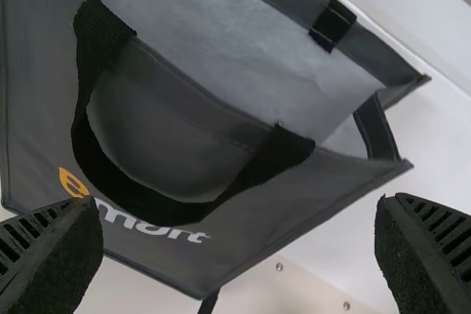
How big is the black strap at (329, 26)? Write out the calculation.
Real size ~ 3.5 cm
Edge pixels: (317, 42), (345, 7)
Size in the image = sqrt((345 - 317)**2 + (42 - 7)**2) = 45 px
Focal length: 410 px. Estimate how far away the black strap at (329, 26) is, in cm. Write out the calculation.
Depth = focal length * real size / size in the image = 410 * 3.5 / 45 = 31.9 cm
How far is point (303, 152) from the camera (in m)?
0.227
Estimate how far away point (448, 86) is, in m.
0.368
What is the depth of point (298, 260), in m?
0.671
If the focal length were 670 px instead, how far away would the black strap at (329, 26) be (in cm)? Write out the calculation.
Depth = focal length * real size / size in the image = 670 * 3.5 / 45 = 52.1 cm
